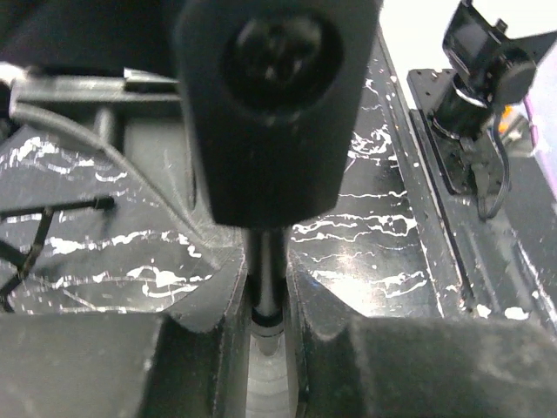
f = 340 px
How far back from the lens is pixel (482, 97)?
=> around 13.3 in
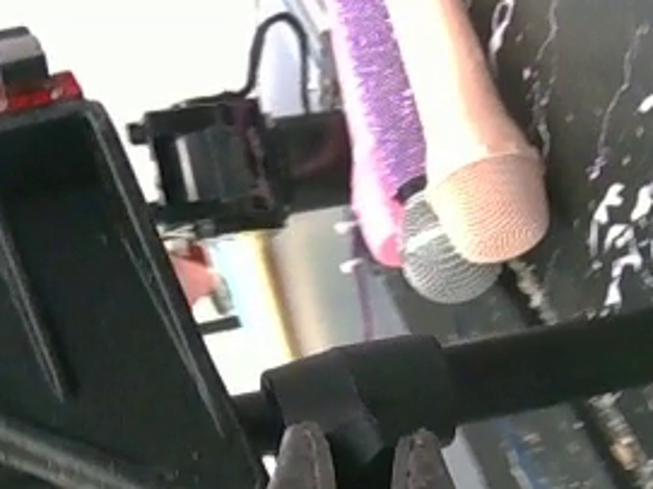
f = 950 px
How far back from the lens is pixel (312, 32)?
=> around 28.3 in
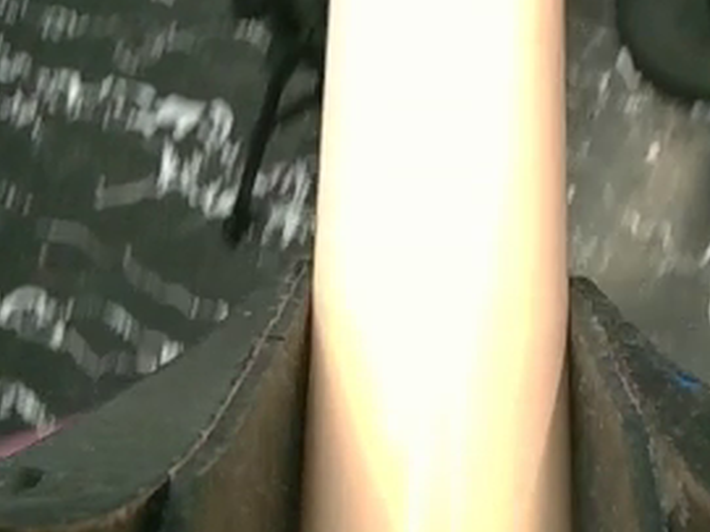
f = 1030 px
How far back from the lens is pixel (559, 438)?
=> around 4.9 in
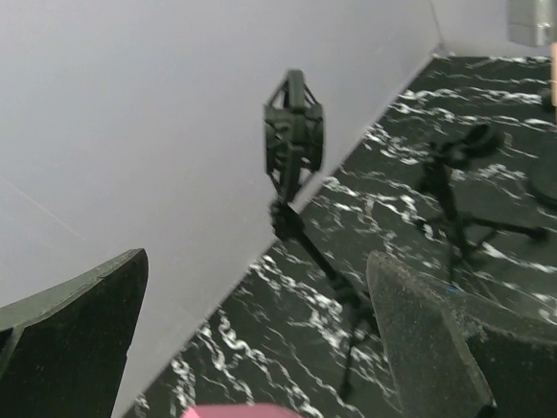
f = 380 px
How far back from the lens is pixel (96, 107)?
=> around 19.8 in
